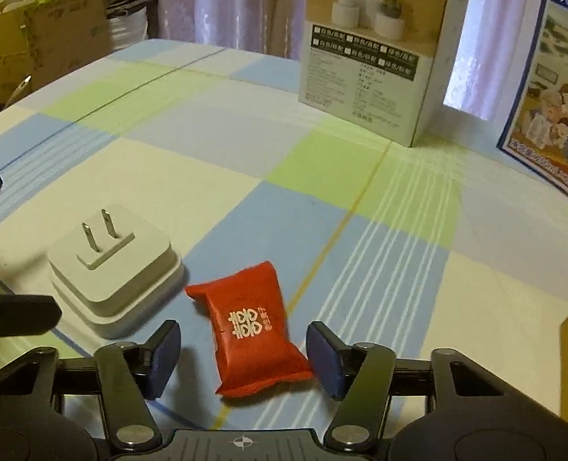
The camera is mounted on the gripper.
If you measured from the camera, would the surface at 435,174 or the red candy packet at pixel 255,326 be closer?
red candy packet at pixel 255,326

depth check: the surface at 80,138 vs the surface at 229,190, which is farther
surface at 80,138

what depth is the surface at 265,183 at
In meters, please. Number only.
0.269

Is the surface at 130,388 nearer to the camera than the surface at 119,61, or the other way round?
surface at 130,388

Please compute the straight-line distance between the red candy packet at pixel 255,326 and the surface at 265,183. In meters, please. Number only.
0.134

For the log: distance between the surface at 119,61 and the surface at 80,138 (meters)? Number only.
0.223

Does the surface at 386,152 fall at a range of less than 0.5 m from the camera?
yes

Checking: how far is the surface at 229,190 from the surface at 130,388 (meters)? Number only.
0.200

